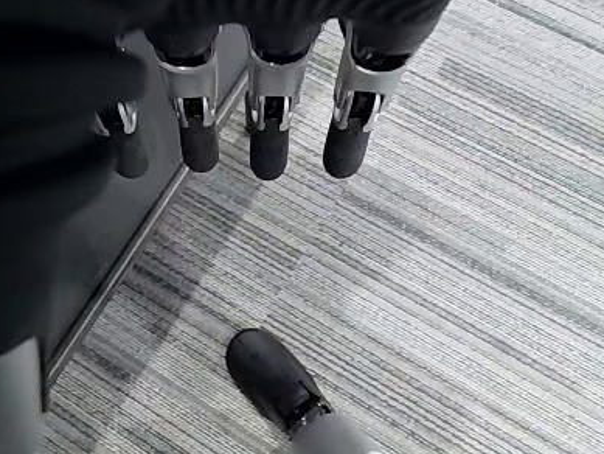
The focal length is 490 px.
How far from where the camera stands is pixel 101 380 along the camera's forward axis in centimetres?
52.4

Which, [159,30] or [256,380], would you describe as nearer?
[159,30]

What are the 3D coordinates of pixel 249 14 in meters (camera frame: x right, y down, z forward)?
(-0.009, -0.033, 0.080)

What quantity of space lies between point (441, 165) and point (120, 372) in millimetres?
458

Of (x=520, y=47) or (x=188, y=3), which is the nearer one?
(x=188, y=3)

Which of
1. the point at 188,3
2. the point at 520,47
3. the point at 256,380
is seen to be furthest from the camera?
the point at 520,47

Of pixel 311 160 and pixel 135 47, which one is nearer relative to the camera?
pixel 135 47

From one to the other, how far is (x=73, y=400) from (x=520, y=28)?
2.370 ft

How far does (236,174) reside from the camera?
2.016 feet

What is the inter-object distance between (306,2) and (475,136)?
0.62 meters

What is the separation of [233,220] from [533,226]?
1.152 feet

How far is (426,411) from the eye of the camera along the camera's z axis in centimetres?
54.5

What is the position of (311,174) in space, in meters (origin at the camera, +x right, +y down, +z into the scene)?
(0.009, -0.062, 0.623)

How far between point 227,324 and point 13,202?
51.4 cm

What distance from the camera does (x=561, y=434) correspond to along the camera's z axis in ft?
1.81

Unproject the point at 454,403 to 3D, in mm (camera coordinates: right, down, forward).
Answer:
(165, 195, 551)

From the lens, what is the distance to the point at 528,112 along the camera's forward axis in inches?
26.42

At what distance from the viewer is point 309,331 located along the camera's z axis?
561 millimetres

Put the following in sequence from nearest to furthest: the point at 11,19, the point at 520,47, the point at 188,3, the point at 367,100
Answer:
the point at 11,19, the point at 188,3, the point at 367,100, the point at 520,47

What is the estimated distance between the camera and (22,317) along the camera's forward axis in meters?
0.07

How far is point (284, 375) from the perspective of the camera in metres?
0.50

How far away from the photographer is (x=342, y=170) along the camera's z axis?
0.598 feet

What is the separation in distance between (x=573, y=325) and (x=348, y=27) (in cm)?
58.6
